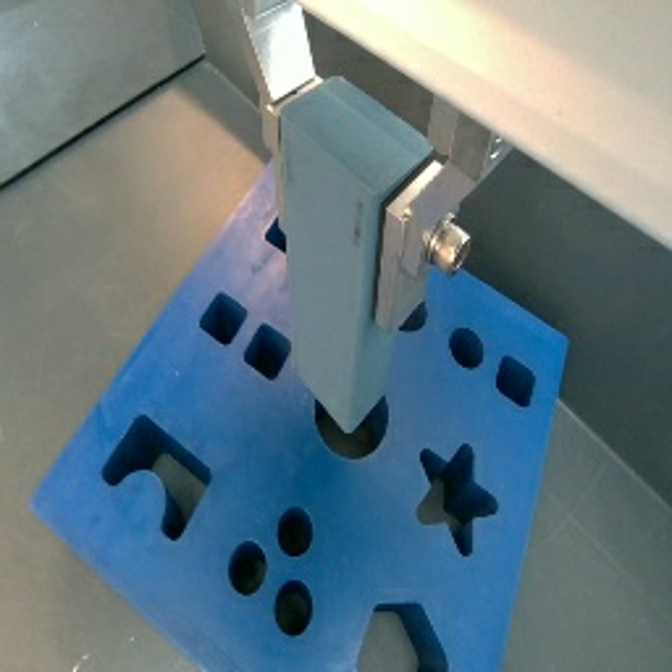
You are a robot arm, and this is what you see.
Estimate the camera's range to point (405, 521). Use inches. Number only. 8.5
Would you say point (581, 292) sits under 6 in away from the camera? no
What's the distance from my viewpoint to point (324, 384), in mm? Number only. 179
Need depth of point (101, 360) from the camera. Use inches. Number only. 11.3
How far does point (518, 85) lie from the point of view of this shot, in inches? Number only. 2.8
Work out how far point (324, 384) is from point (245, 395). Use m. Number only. 0.071
